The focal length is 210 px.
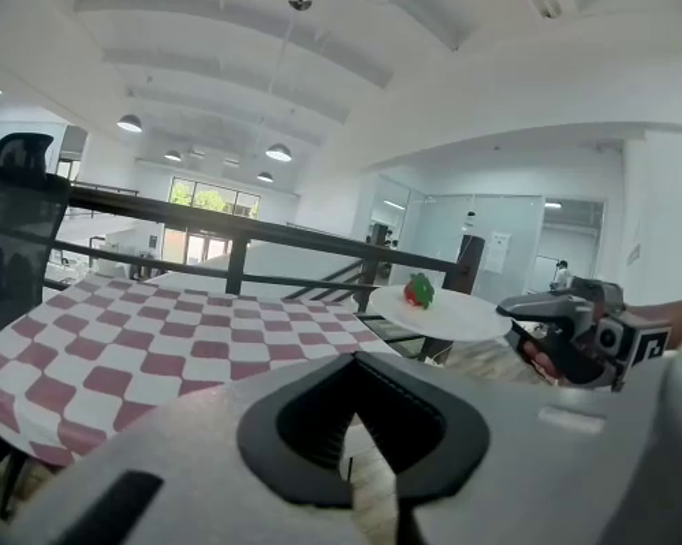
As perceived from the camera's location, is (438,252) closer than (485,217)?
No

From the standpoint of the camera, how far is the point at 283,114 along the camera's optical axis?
4129mm

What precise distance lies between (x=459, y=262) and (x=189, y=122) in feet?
23.802

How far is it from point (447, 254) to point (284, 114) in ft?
16.505

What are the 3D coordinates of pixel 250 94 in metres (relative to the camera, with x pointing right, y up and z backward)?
(-2.038, 3.883, -3.455)

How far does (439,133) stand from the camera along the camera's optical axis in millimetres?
1897

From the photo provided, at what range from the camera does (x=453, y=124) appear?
1731 millimetres

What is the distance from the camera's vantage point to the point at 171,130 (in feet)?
14.464

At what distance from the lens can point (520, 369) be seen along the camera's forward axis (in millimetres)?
2078

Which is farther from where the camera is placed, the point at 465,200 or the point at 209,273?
the point at 465,200

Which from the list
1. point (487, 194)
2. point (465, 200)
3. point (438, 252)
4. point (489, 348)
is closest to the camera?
point (489, 348)

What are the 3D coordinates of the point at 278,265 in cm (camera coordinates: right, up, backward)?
(-71.6, 7.4, -231.0)

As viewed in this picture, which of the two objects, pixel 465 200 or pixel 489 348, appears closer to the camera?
pixel 489 348

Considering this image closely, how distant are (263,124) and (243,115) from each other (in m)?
0.554

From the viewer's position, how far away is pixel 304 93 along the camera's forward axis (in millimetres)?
3470

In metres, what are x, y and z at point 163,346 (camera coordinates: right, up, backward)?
(-0.404, -0.174, -0.382)

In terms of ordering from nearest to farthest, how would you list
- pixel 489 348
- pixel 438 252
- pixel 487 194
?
pixel 489 348 < pixel 487 194 < pixel 438 252

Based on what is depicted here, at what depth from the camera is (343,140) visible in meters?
4.076

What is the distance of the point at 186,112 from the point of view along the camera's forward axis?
384.8 cm

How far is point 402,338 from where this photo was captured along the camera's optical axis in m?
1.493

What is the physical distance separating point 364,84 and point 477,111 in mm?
2613

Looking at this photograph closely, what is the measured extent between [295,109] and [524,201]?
16.508 feet

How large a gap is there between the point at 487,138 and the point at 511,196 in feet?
7.037
